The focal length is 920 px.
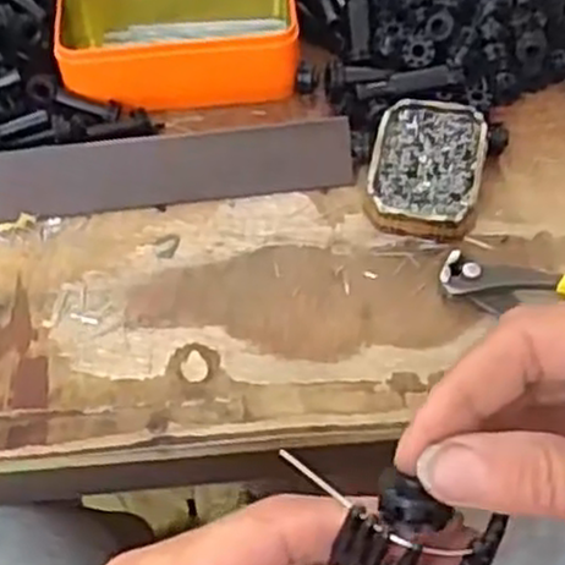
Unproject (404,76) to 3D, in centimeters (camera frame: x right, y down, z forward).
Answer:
(7.2, -12.2, 54.4)

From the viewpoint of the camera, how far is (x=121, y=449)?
44.0 cm

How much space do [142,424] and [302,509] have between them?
218 mm

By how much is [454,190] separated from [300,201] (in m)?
0.087

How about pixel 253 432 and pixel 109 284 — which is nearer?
pixel 253 432

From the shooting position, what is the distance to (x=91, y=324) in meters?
0.481

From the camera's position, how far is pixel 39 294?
0.491 m

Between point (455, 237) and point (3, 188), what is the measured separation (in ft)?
0.834

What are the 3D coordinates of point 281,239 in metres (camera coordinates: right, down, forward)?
(0.000, -0.024, 0.508)

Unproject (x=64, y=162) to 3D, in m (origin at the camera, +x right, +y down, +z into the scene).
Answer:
(-0.124, -0.068, 0.524)

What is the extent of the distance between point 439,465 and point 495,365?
0.029 m

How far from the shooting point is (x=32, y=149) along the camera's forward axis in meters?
0.527

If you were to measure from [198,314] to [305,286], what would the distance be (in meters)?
0.058

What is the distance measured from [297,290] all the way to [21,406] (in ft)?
0.499

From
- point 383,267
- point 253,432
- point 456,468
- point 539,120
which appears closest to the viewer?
point 456,468

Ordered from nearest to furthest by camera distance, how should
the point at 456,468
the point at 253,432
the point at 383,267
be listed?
the point at 456,468, the point at 253,432, the point at 383,267

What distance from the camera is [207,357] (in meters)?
0.465

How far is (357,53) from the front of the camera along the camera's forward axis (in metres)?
0.561

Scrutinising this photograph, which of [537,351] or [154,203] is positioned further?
[154,203]

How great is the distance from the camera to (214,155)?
1.721 feet

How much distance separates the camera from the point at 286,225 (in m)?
0.513

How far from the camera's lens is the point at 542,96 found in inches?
21.95

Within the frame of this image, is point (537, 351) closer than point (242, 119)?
Yes
